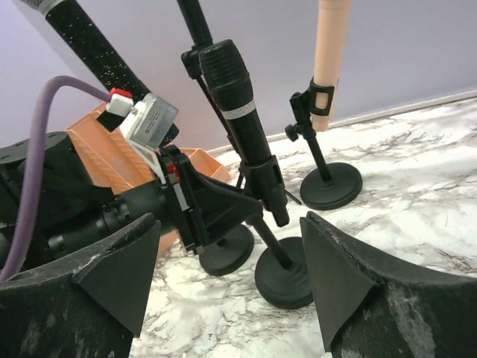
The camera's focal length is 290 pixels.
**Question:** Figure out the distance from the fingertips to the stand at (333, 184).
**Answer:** I'd put it at 40 cm.

